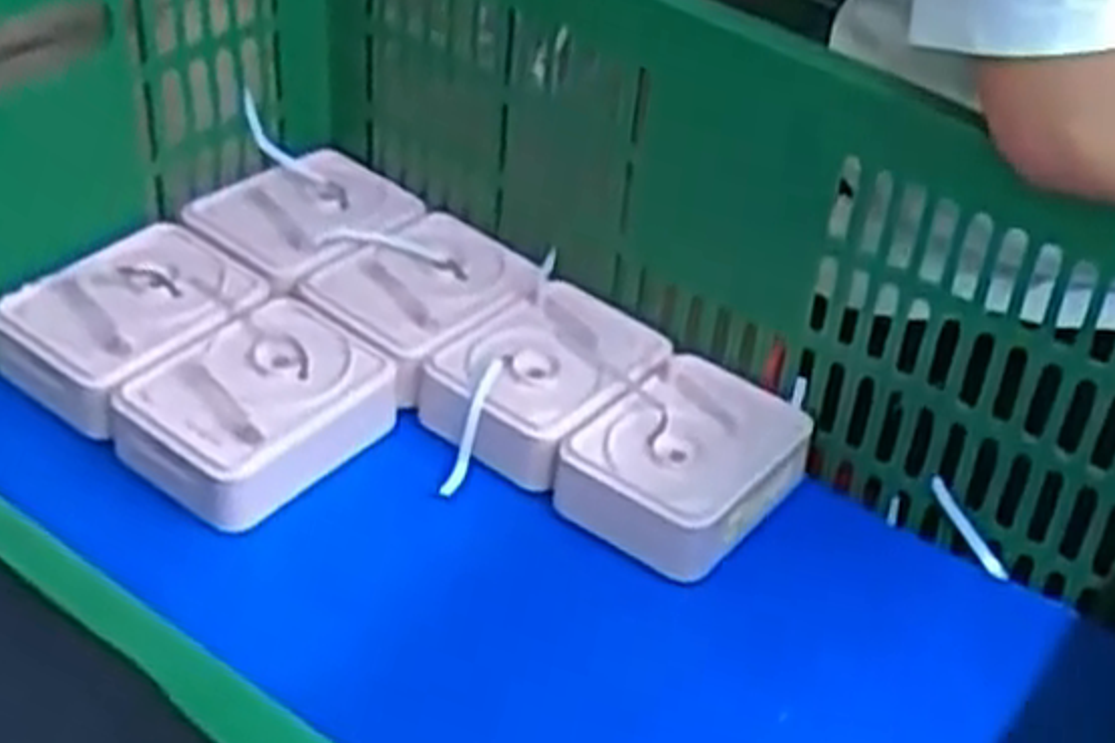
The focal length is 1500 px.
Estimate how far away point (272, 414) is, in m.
0.776
